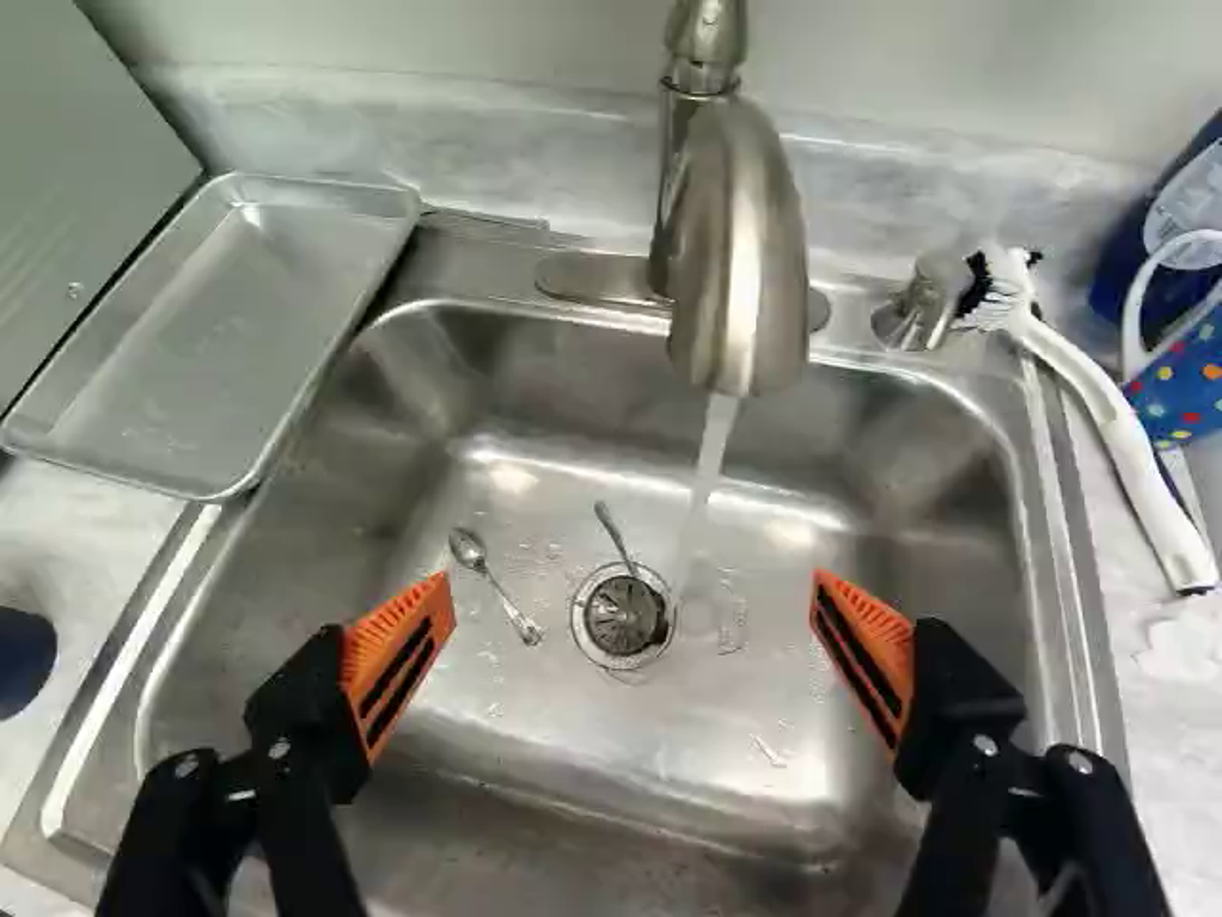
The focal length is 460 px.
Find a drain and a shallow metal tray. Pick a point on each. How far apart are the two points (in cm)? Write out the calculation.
Drain: at (621, 616), depth ≈ 50.0 cm
Shallow metal tray: at (180, 383), depth ≈ 36.6 cm
Difference across the image ≈ 42.7 cm
Depth difference = 50.0 - 36.6 = 13.4 cm
Distance = sqrt(difference across the image^2 + depth difference^2) = sqrt(42.7^2 + 13.4^2) = 44.8 cm
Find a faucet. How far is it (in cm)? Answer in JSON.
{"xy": [728, 249], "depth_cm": 15.2}
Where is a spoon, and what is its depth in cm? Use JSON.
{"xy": [468, 549], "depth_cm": 51.2}
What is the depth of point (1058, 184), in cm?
33.2
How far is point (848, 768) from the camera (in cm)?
41.3
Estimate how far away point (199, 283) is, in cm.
41.4
